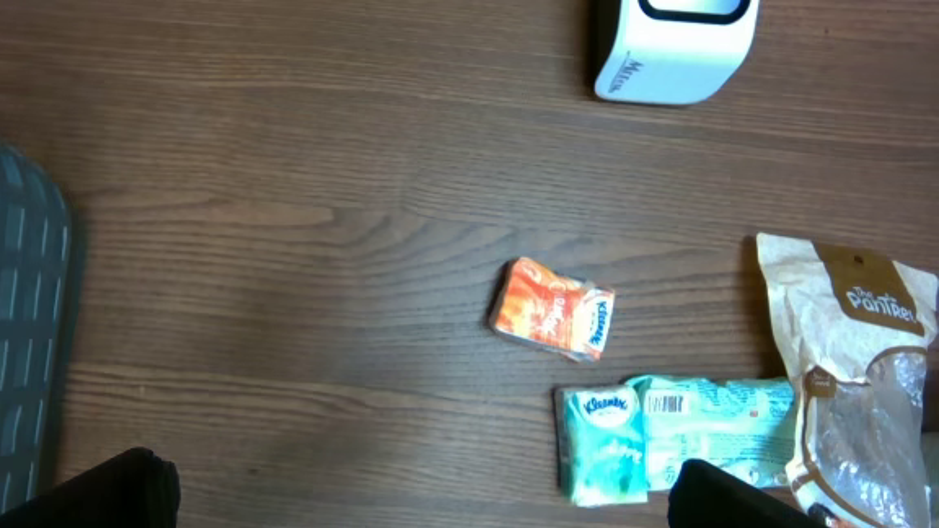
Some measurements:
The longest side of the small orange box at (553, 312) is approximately 7.3 centimetres.
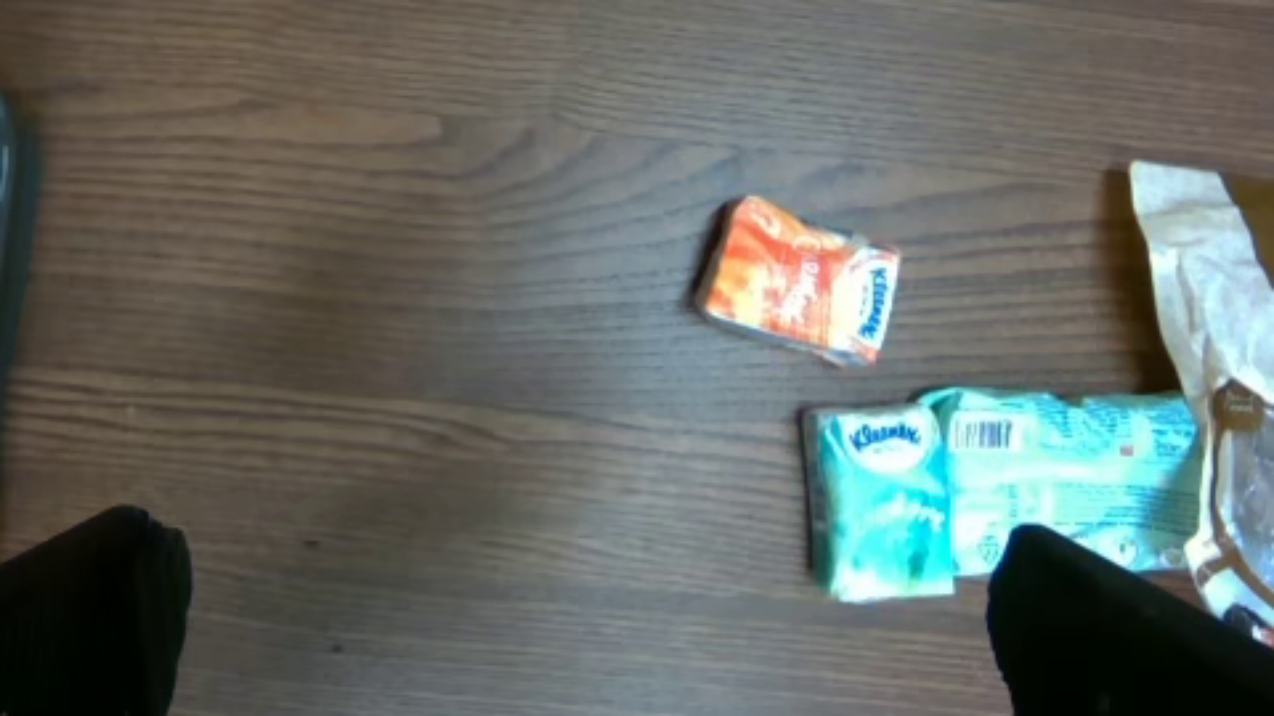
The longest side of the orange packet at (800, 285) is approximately 7.3 centimetres.
